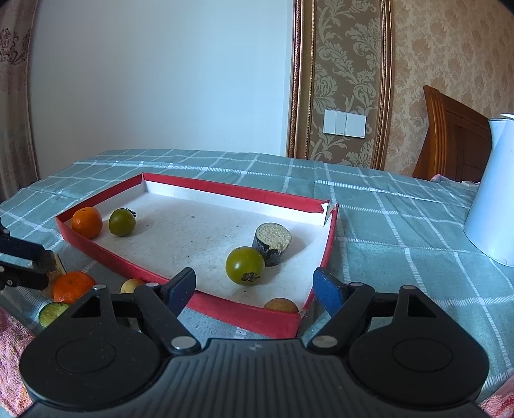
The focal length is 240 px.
> What's the grasp width for the tomato at (245, 266), in centimeters? Leave out the unit.
3.3
> How far does the camera sit from the tomato at (245, 266), in centimeters? Leave out the unit.
19.6
> camera to the wooden headboard at (449, 141) distance pls
Give it in centimeters. Leave out the unit.
76.4
